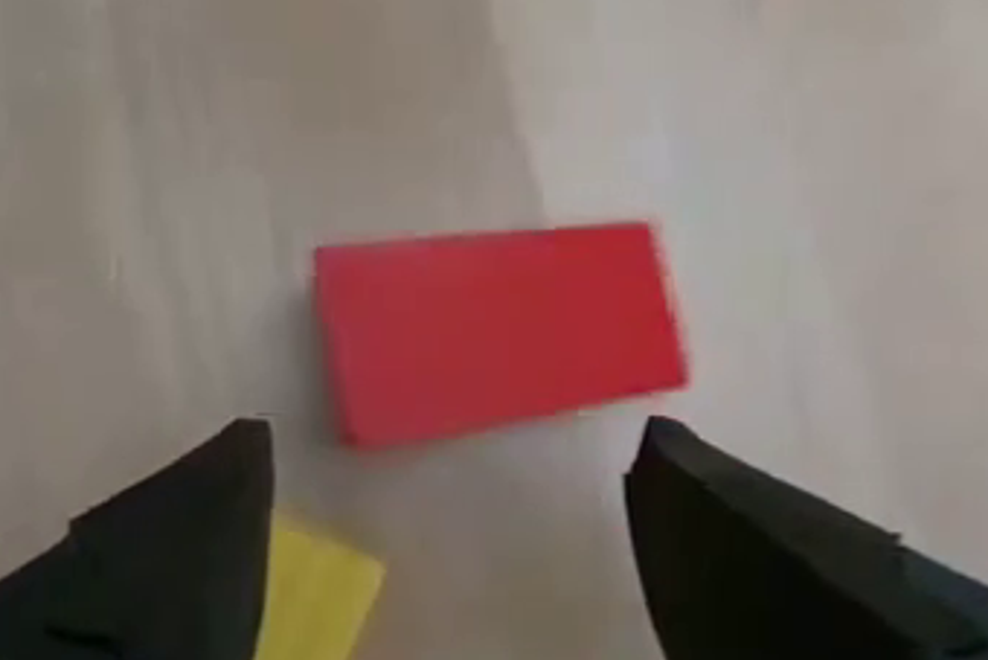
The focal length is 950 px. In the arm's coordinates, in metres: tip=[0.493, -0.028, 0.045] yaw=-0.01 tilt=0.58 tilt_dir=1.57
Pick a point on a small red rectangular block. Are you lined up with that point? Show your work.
Small red rectangular block: pixel (501, 332)
Going straight down, the gripper lands at: (444, 467)
Offset right in the picture ≈ 0.008 m
Offset up in the picture ≈ 0.019 m
Picture right, in the arm's axes = (cos(yaw), sin(yaw)) = (cos(-0.01), sin(-0.01)) = (1.000, -0.010)
Picture up, in the arm's axes = (-sin(yaw), cos(yaw)) = (0.010, 1.000)
Move = offset right * picture right + offset up * picture up = 0.008 * (1.000, -0.010) + 0.019 * (0.010, 1.000) = (0.008, 0.019) m
Target = tip + move = (0.493, -0.028) + (0.008, 0.019) = (0.501, -0.009) m
Length of the move = sqrt(0.008^2 + 0.019^2) = 0.021 m
Lined up (within 0.02 m)? 0.021 >= 0.02, so no
